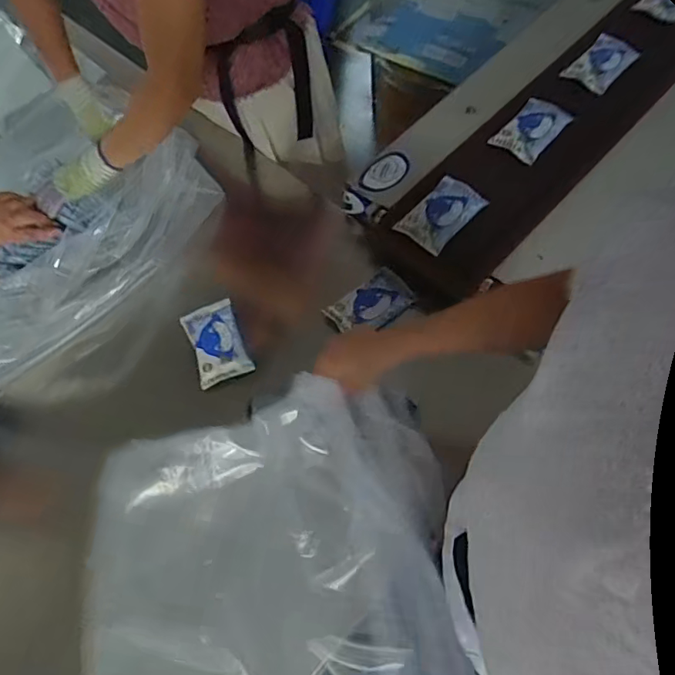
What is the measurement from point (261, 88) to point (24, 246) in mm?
515

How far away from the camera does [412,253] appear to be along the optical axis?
0.91m

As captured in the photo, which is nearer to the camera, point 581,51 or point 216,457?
point 216,457

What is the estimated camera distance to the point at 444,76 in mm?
1542

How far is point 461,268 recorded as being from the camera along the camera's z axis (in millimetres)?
923

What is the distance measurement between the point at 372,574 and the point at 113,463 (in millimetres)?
326

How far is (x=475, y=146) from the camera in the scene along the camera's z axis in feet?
3.19

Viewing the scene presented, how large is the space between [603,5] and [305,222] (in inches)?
32.07

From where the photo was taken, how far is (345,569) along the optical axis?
22.24 inches

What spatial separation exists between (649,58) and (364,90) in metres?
1.61

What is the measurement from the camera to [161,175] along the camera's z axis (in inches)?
39.16

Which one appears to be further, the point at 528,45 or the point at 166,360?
the point at 528,45

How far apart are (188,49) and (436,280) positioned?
0.56 meters

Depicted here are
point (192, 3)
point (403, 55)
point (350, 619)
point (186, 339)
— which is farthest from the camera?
point (403, 55)

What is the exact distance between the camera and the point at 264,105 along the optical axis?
1.04 metres

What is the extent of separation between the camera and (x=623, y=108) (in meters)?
1.02

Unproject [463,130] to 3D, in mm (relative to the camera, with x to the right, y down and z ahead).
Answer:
(238, -391, 1033)

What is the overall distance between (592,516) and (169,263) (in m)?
0.97

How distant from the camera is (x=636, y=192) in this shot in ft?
2.86

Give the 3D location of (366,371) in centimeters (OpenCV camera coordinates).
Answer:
(3.4, 4.1, 65.0)

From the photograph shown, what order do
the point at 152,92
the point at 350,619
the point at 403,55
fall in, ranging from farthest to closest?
1. the point at 403,55
2. the point at 152,92
3. the point at 350,619

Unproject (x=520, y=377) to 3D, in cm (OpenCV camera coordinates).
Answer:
(25.3, 5.6, 75.5)

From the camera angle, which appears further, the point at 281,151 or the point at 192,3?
the point at 281,151
